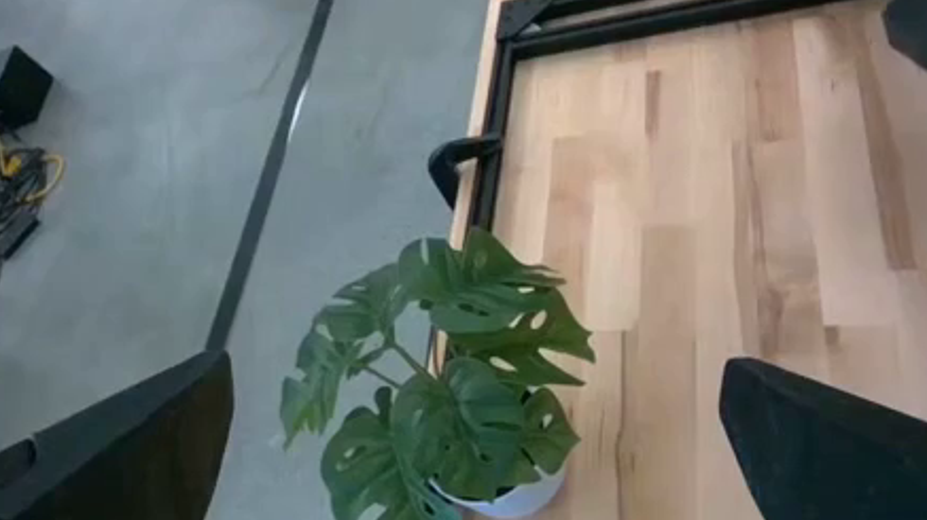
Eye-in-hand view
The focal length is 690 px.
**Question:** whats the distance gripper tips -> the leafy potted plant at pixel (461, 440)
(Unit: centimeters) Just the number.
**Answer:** 25.9

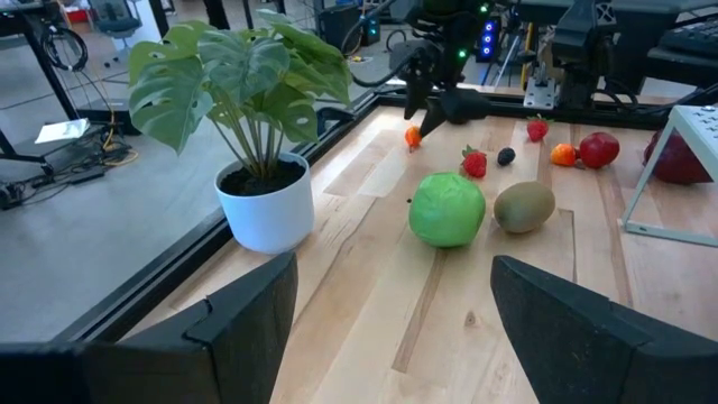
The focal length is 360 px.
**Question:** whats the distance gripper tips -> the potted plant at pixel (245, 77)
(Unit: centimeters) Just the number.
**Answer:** 21.8

